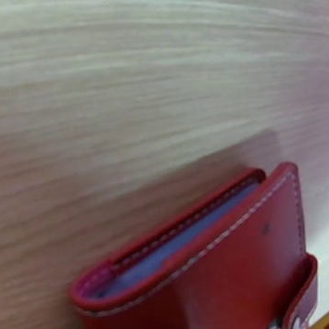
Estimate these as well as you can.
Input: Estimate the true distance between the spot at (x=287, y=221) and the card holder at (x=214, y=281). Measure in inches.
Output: 1.4
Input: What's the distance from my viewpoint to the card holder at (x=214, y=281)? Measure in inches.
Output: 3.8
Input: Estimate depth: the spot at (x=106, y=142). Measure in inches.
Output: 3.6
